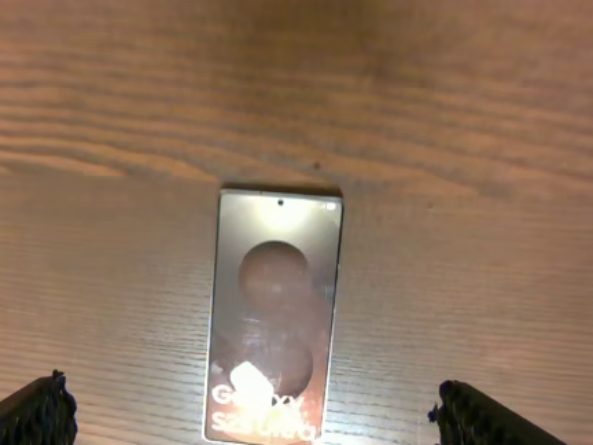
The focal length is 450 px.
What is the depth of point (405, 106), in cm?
26.9
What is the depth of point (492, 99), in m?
0.27
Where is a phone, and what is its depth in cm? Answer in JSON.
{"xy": [279, 227], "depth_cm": 27.5}
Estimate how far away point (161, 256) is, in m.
0.29
